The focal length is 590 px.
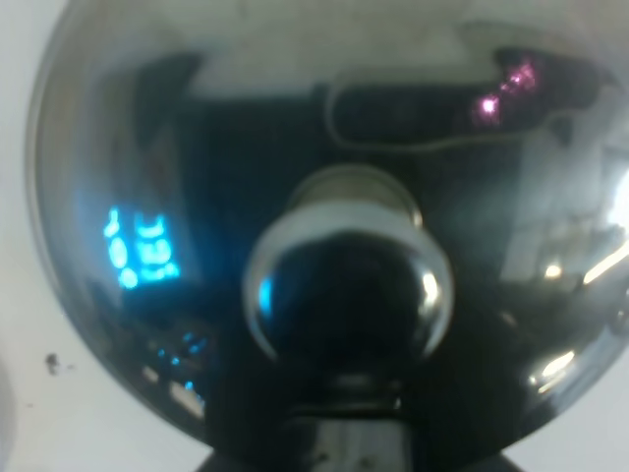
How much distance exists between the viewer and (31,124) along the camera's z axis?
0.154m

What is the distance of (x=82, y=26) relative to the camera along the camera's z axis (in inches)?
5.83

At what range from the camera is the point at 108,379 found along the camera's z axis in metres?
0.179

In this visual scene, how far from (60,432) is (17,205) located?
74 millimetres

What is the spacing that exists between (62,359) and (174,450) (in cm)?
4.5

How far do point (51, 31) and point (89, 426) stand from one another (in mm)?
115

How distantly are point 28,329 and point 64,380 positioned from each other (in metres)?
0.019

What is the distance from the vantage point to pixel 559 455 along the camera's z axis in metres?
0.182

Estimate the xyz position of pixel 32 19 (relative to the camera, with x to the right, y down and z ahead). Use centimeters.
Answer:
(-6.9, -5.5, 14.8)

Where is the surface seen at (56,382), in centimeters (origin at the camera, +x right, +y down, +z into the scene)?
(-7.7, 4.3, 18.1)

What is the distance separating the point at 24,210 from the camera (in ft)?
0.531

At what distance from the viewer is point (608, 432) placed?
7.09 inches

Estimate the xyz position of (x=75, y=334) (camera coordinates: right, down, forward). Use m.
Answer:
(-0.069, 0.028, 0.174)

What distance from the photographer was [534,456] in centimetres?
18.3

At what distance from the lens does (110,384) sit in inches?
7.09

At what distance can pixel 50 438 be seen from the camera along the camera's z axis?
187 millimetres
